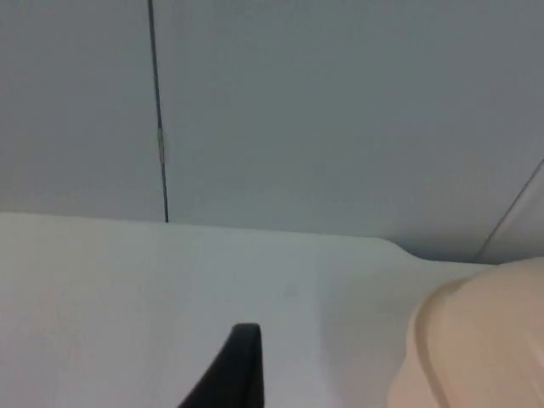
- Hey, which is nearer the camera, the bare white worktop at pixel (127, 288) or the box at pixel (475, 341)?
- the box
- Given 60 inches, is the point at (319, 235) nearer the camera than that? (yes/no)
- yes
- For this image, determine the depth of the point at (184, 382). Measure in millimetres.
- 493 millimetres
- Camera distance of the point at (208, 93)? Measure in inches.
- 18.5 inches
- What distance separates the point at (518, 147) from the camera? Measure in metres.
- 0.529 metres
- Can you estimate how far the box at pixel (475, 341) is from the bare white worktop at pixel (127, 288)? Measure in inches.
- 13.9 inches
